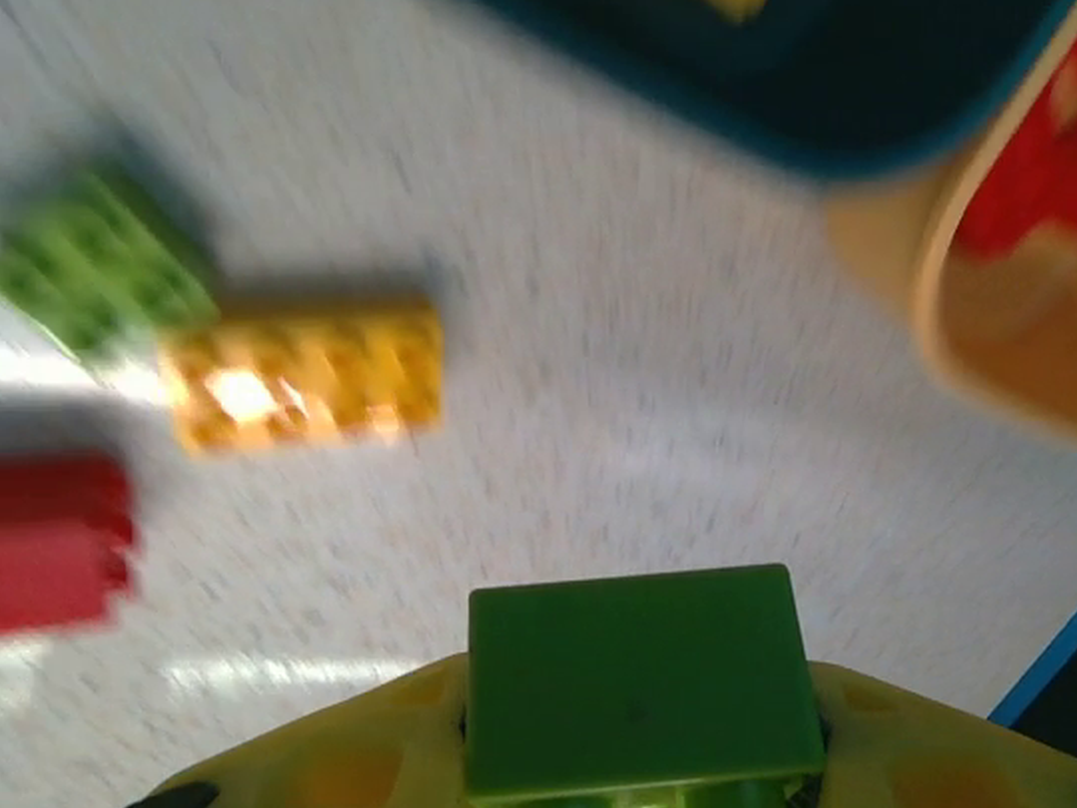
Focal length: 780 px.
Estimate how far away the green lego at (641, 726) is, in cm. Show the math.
Actual size ≈ 3.3 cm
Edge pixels: (465, 741), (819, 711)
Size in the image = sqrt((819 - 465)^2 + (741 - 711)^2) = 355 px
Distance from the camera = focal length * actual size / size in the image = 780 * 3.3 / 355 = 7.3 cm
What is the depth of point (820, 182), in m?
0.16
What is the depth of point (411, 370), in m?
0.20
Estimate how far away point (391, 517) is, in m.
0.24
